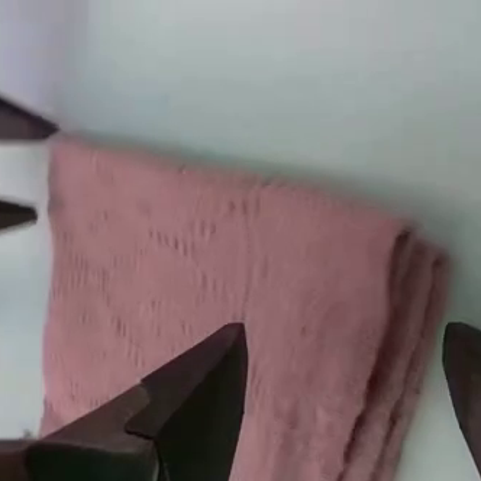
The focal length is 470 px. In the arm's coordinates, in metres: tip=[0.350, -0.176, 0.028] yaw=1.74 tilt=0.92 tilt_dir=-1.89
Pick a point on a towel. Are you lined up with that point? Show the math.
Towel: pixel (199, 247)
Spot straight below the gripper: (378, 342)
Error right in the image ~ -0.072 m
Error up in the image ~ 0.028 m
Image right, in the arm's axes = (cos(yaw), sin(yaw)) = (cos(1.74), sin(1.74)) = (-0.168, 0.986)
Image up, in the arm's axes = (-sin(yaw), cos(yaw)) = (-0.986, -0.168)
Move = error right * image right + error up * image up = -0.072 * (-0.168, 0.986) + 0.028 * (-0.986, -0.168) = (-0.016, -0.076) m
Target = tip + move = (0.350, -0.176) + (-0.016, -0.076) = (0.334, -0.252) m
Length of the move = sqrt((-0.016)**2 + (-0.076)**2) = 0.078 m
Lined up (within 0.02 m)? 0.078 >= 0.02, so no
